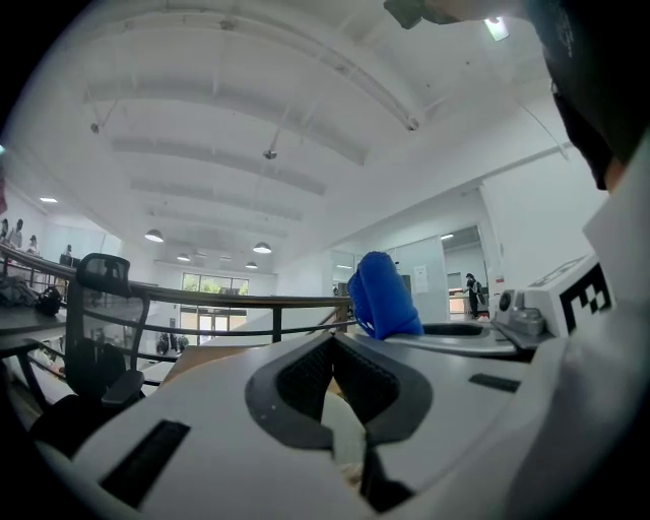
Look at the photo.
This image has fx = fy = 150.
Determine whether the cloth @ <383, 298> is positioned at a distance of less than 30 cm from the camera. Yes.
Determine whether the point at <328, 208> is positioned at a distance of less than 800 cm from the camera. Yes.
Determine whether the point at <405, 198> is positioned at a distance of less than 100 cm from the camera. No.
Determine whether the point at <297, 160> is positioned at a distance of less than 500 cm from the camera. Yes.
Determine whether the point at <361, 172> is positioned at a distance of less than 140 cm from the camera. No.
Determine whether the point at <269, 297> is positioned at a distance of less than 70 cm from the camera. No.
